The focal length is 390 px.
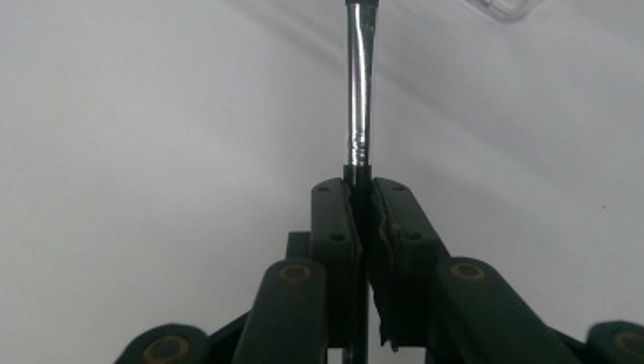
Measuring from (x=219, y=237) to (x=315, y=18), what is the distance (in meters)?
0.09

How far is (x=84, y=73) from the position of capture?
0.14m

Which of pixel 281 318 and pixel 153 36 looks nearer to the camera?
pixel 281 318

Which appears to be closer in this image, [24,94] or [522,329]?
[522,329]

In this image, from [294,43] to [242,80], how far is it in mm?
23

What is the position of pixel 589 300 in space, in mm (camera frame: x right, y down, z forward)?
(99, 44, 141)

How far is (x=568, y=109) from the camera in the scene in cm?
13.7

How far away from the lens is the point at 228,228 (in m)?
0.14

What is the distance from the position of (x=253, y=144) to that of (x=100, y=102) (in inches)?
2.31

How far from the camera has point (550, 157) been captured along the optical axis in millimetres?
139

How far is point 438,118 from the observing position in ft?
0.46

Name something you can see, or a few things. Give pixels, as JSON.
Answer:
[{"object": "silver ferrule", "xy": [358, 79]}]

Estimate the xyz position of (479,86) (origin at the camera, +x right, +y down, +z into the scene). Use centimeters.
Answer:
(5.6, -3.4, 13.8)

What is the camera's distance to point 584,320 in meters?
0.14

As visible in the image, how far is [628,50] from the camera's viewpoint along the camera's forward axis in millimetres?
135

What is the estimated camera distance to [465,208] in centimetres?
14.1

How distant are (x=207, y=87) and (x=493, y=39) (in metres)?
0.10
